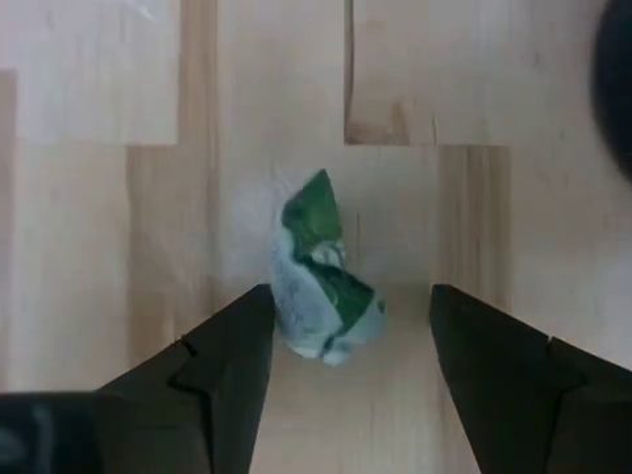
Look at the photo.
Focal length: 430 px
How far does the camera sit from pixel x=549, y=170? Spell it out. Eleven centimetres
Between pixel x=544, y=350 and pixel x=321, y=437, which is further from where the shot was taken? Pixel x=321, y=437
Estimate depth: pixel x=327, y=315. Spell it out. Ten centimetres
Could you work out the distance between pixel x=327, y=315 and pixel x=321, y=437? Spell it out. Four centimetres
